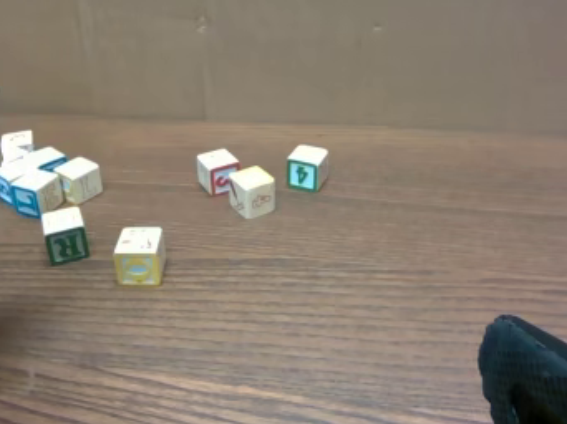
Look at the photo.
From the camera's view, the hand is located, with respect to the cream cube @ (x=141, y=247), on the right.
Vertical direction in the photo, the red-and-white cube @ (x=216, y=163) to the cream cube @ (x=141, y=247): down.
